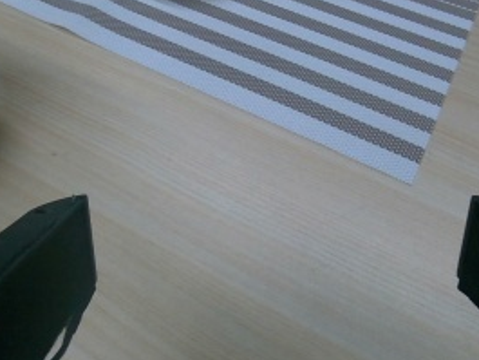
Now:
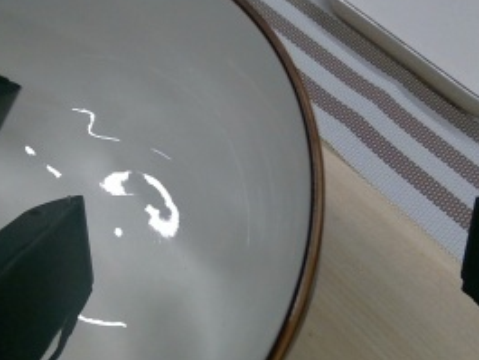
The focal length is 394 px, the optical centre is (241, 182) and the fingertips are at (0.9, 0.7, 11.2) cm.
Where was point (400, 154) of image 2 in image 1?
[145, 33]
